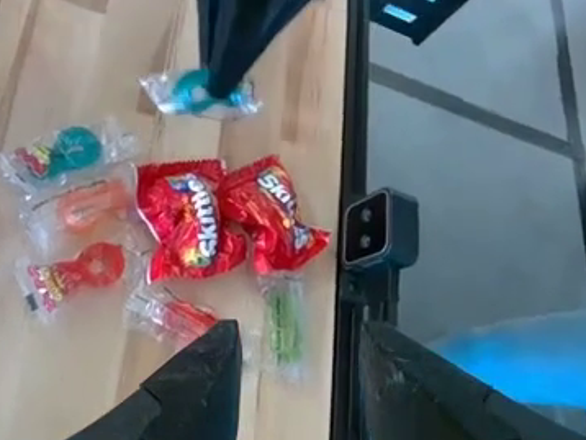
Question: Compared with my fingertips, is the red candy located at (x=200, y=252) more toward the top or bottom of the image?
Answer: Top

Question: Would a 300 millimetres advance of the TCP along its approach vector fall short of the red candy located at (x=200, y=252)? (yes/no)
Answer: No

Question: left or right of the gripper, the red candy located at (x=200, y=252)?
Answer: left

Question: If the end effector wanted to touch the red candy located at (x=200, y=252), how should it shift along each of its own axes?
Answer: 43 millimetres to the left, 47 millimetres down, 192 millimetres forward

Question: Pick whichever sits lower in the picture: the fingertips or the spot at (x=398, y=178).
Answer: The fingertips

